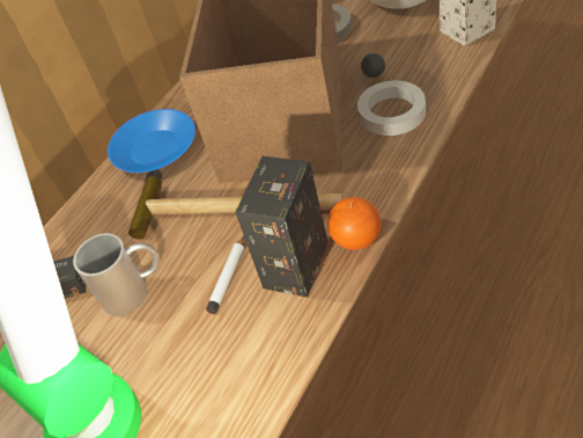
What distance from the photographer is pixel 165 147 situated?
3.846 ft

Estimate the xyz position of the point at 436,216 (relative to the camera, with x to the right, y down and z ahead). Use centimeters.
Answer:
(39.6, -0.9, 187.3)

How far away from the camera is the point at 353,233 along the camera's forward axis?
0.915 metres

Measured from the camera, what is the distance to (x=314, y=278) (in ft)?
3.083

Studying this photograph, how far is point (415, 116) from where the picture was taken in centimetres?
108.2

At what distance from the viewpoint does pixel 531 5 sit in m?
2.401

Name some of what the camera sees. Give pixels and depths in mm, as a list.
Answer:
- hammer (192, 205): 1043 mm
- box (283, 225): 809 mm
- ball (373, 65): 1166 mm

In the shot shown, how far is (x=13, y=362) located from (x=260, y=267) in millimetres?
332

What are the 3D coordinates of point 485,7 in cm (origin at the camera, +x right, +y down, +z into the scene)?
(33.7, -36.7, 117.5)

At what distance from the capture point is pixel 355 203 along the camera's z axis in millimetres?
928

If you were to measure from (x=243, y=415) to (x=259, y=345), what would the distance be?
9.5 cm

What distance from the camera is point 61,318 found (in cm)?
68.9

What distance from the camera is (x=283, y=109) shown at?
0.971 meters
